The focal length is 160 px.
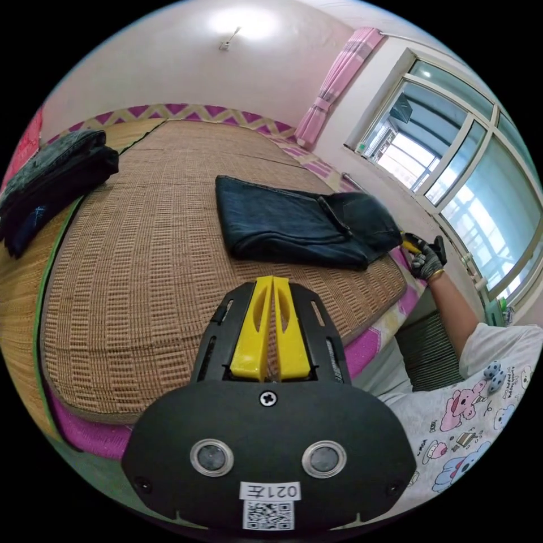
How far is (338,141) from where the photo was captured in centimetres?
125.9

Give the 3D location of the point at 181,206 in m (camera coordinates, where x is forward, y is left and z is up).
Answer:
(0.304, 0.207, 0.158)

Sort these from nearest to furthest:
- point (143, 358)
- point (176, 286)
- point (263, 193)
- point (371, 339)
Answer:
point (143, 358) < point (176, 286) < point (371, 339) < point (263, 193)

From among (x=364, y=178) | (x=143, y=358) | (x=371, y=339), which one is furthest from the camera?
(x=364, y=178)

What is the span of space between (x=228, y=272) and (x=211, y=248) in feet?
0.20

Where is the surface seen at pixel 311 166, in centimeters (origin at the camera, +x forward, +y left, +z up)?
(105.2, -28.9, 86.5)

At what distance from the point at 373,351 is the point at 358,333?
5.9 centimetres

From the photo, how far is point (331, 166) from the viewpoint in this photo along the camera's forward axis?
4.729 feet

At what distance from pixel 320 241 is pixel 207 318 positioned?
0.29m

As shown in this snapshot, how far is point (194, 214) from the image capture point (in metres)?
0.30

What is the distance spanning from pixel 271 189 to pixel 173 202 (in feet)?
0.91

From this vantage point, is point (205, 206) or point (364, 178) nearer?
point (205, 206)

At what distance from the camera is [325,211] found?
0.48 meters

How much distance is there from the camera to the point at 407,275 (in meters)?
0.57

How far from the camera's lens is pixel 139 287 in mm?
188

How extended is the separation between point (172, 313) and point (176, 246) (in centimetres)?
12.3

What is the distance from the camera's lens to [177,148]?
0.48 m

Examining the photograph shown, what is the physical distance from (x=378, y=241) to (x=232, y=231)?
0.48 metres

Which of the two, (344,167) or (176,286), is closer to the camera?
(176,286)

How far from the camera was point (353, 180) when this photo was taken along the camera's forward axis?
1.25m

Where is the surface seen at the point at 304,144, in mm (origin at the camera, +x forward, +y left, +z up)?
(1620, -384, 1705)

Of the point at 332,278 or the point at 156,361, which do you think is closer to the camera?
the point at 156,361

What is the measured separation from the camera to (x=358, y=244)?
45.3 centimetres
